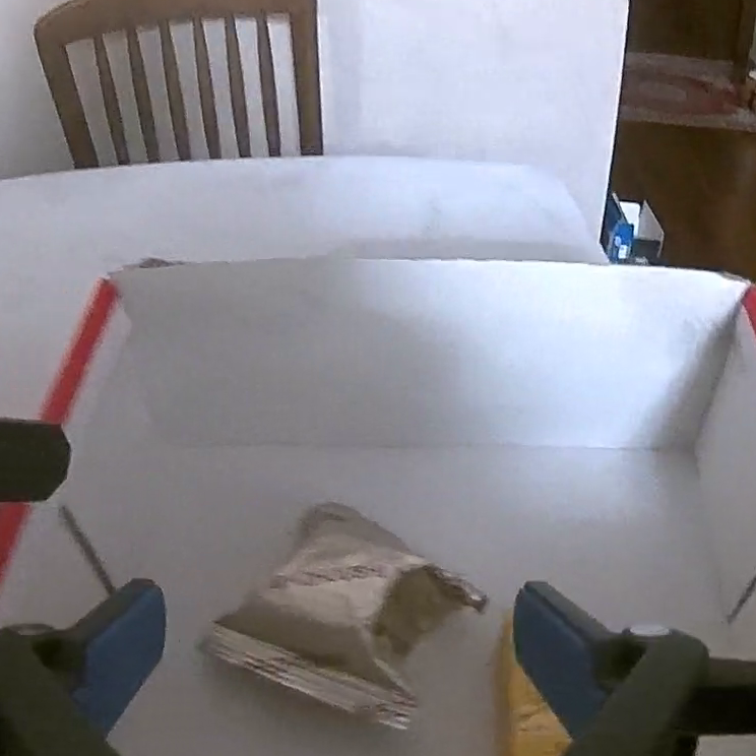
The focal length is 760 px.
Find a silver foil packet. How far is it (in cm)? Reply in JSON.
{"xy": [334, 621], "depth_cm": 26.6}
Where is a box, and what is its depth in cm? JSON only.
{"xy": [611, 433], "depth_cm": 35.7}
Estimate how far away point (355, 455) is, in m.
0.373
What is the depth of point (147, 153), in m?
1.222
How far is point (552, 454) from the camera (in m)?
0.365
